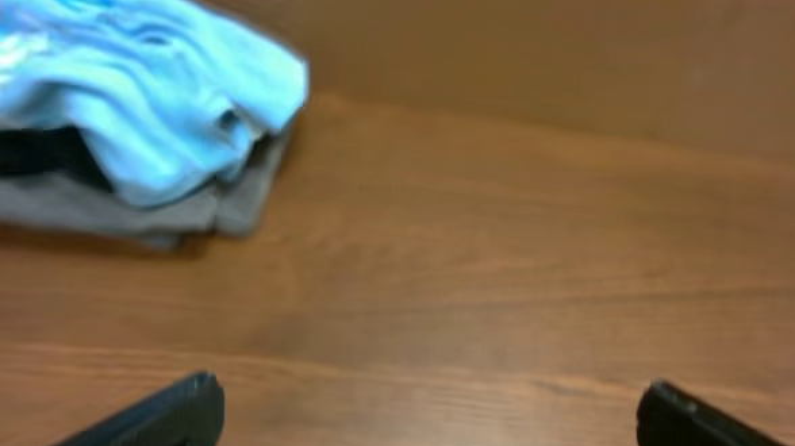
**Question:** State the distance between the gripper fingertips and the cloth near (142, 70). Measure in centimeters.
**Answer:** 34.6 centimeters

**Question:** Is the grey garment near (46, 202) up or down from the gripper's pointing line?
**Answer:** down

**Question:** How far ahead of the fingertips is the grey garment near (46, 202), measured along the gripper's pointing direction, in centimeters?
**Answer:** 23.1 centimeters

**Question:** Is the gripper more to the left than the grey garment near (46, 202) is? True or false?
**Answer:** false

